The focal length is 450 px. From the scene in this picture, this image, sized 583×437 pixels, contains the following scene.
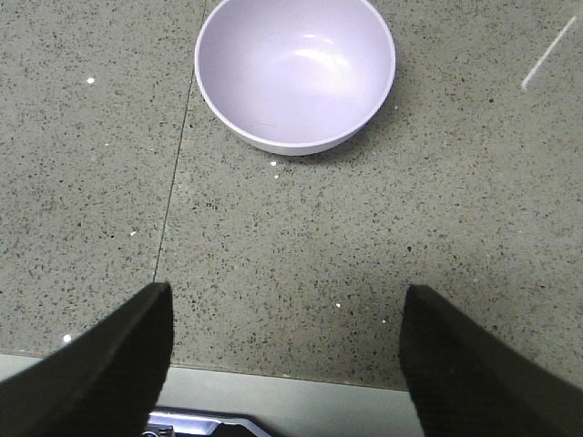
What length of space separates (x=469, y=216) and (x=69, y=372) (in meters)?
0.302

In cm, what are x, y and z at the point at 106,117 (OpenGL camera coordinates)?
(-14.4, 6.8, -35.4)

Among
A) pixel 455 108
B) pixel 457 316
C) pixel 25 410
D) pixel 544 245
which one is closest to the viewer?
pixel 25 410

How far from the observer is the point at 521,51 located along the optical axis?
0.372m

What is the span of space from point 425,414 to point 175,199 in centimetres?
26.1

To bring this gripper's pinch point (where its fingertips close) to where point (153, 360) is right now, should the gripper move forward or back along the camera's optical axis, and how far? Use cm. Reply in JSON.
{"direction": "back", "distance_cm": 1.9}

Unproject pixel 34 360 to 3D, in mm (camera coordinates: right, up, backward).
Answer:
(-168, -103, -298)

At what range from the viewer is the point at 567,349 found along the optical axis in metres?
0.298

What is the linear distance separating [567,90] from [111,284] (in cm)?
37.5

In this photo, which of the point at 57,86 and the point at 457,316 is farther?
the point at 57,86

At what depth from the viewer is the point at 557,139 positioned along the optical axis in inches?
13.63

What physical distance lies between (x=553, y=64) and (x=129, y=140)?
343 millimetres

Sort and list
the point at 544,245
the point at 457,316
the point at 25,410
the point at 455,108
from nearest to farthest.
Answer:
the point at 25,410 → the point at 457,316 → the point at 544,245 → the point at 455,108

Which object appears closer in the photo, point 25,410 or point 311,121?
point 25,410

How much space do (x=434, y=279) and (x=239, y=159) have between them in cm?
16.5

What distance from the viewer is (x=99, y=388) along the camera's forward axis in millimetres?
74

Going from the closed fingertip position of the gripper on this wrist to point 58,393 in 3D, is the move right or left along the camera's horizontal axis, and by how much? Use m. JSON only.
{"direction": "left", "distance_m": 0.035}

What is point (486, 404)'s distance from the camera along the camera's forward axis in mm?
75

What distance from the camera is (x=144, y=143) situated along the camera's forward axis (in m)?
0.347

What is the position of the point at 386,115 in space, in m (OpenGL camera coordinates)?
(0.075, 0.070, -0.352)

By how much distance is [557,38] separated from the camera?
37.6 cm

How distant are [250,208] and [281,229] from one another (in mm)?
28

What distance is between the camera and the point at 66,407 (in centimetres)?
6.4

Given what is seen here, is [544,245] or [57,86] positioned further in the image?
[57,86]

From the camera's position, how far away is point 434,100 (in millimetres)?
357

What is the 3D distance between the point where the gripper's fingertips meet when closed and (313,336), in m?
0.191

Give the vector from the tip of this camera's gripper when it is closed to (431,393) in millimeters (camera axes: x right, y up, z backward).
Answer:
(31, -12, 20)
